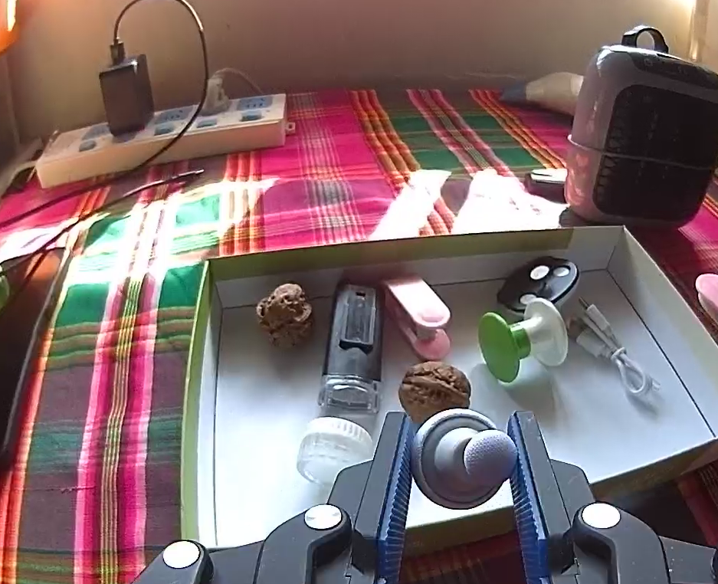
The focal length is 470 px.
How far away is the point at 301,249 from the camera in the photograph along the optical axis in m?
0.24

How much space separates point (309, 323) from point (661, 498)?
0.603 ft

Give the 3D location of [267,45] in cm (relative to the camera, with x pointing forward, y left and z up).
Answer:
(49.0, 11.7, 28.1)

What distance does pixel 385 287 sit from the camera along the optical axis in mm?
239

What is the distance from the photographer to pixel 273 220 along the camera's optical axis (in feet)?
1.04

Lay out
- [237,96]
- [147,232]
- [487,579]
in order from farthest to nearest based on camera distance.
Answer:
[237,96] > [147,232] > [487,579]

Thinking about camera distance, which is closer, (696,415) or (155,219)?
(696,415)

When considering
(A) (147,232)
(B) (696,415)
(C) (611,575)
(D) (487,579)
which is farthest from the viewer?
(A) (147,232)

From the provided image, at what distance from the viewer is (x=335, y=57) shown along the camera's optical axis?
1.674ft

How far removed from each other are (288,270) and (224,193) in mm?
135

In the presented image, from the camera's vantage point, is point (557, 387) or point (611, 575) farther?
point (557, 387)

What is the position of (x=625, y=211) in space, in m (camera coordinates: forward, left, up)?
(0.292, -0.185, 0.059)

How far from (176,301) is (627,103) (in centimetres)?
29.8

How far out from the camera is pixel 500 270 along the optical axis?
10.28 inches

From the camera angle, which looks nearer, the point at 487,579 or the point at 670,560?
the point at 670,560

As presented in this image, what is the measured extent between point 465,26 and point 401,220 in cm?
34.3

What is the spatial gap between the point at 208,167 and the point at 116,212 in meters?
0.09

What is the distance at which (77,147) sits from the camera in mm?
381

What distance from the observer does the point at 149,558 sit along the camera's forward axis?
156 mm

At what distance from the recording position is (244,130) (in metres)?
0.39

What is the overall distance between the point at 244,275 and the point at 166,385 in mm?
68

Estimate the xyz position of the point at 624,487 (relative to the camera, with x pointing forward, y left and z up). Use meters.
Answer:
(0.151, -0.101, -0.078)

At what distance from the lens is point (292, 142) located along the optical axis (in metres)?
0.41
